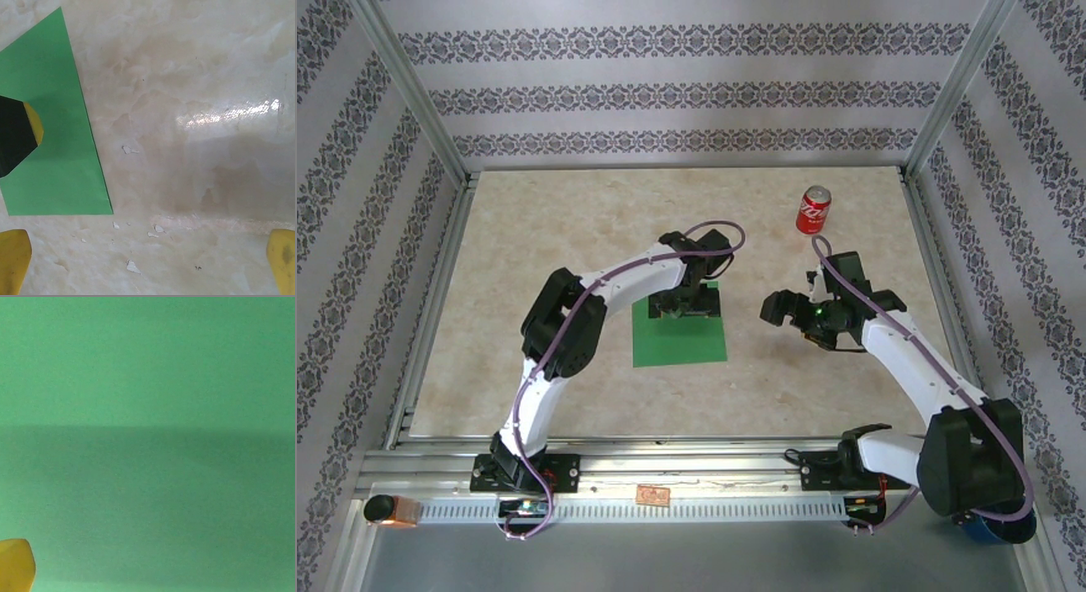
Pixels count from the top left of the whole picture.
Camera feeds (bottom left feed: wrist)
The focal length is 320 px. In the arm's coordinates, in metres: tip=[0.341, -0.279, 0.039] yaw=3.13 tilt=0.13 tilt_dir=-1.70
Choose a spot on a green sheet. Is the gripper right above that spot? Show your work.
Green sheet: pixel (190, 364)
Spot straight below the gripper: (186, 511)
Offset right in the picture ≈ 0.000 m
Offset up in the picture ≈ 0.052 m
Picture right, in the arm's axes = (cos(yaw), sin(yaw)) = (cos(3.13), sin(3.13)) = (-1.000, 0.012)
Picture up, in the arm's axes = (-sin(yaw), cos(yaw)) = (-0.012, -1.000)
Move = offset right × picture right + offset up × picture up = 0.000 × (-1.000, 0.012) + 0.052 × (-0.012, -1.000) = (-0.001, -0.052) m
Target = tip + move = (0.341, -0.279) + (-0.001, -0.052) = (0.340, -0.331) m
Length of the move = √((-0.001)² + (-0.052)²) = 0.052 m
Lined up (within 0.02 m)? 0.052 ≥ 0.02, so no
